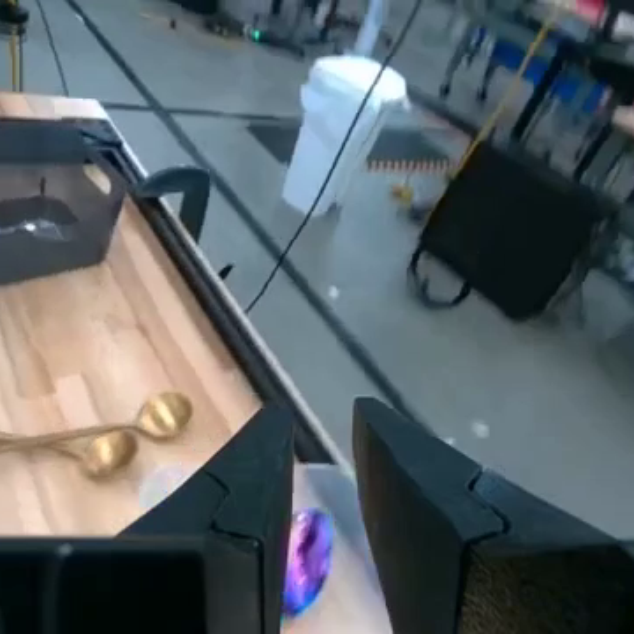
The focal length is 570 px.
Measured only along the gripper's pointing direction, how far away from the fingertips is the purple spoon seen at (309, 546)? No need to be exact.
Approximately 18 cm.
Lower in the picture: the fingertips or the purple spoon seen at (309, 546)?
In the picture, the purple spoon seen at (309, 546) appears lower than the fingertips.
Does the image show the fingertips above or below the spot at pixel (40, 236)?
The fingertips appear below the spot at pixel (40, 236) in the image.
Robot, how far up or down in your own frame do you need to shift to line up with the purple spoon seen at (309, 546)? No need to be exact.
Moving 20 cm down aligns it.
